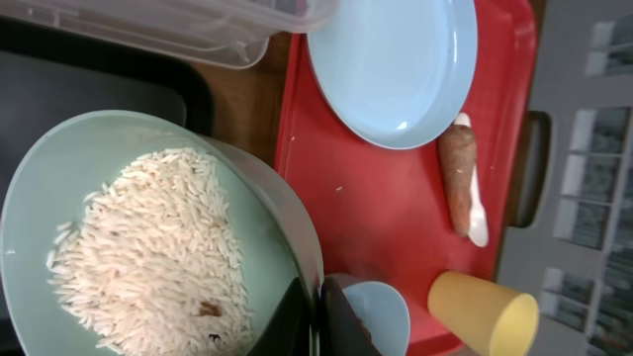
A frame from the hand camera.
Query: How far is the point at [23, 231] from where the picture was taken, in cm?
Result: 11.6 cm
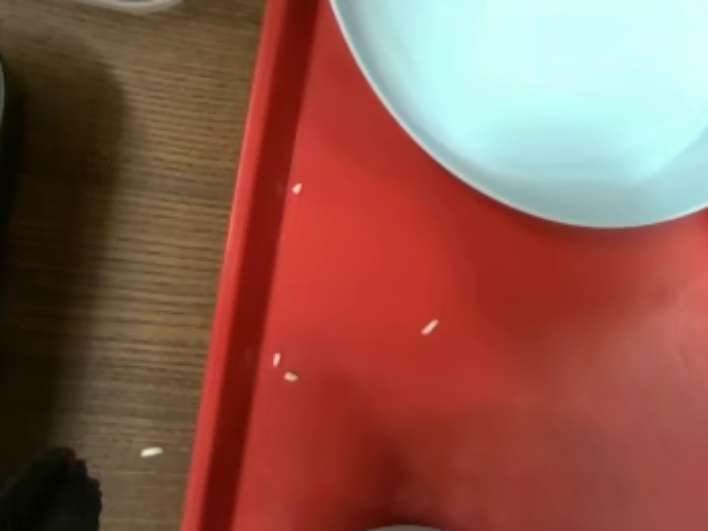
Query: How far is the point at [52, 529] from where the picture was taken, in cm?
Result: 8.9 cm
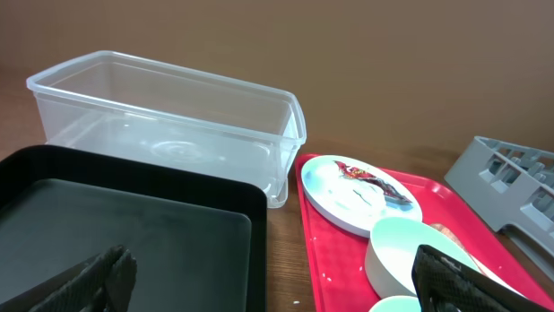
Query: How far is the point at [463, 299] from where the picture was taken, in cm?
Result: 7.1 cm
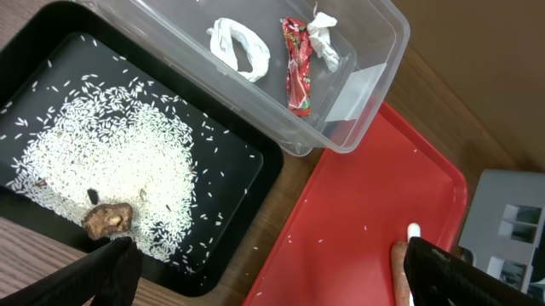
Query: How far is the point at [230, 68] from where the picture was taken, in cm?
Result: 23.5 cm
